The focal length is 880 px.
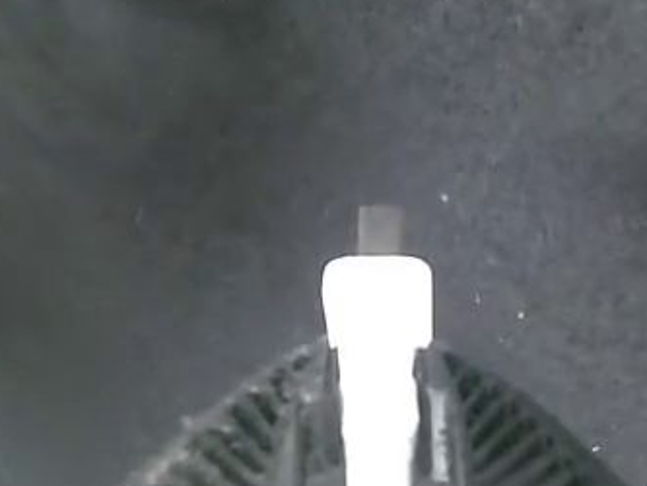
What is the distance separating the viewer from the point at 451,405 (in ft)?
0.374

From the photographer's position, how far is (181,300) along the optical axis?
8.20 inches

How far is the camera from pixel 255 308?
20.6 cm

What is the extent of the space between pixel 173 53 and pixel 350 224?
5.1cm

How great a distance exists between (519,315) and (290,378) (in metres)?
0.091

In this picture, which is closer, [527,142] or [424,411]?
[424,411]

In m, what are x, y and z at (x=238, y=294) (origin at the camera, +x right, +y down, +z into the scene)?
(-0.019, 0.012, 0.206)

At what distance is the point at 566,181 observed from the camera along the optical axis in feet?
0.605

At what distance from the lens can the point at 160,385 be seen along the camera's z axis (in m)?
0.218

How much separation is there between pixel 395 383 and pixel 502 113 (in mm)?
78

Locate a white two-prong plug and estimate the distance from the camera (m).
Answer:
(377,310), 0.122 m

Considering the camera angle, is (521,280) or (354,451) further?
(521,280)

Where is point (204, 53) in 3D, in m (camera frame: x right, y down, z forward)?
(-0.024, -0.039, 0.187)

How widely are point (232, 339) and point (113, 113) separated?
0.057m

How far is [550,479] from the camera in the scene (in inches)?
3.83

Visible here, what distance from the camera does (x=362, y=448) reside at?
0.415ft

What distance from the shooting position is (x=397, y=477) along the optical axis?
0.417ft

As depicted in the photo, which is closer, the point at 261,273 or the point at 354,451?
the point at 354,451
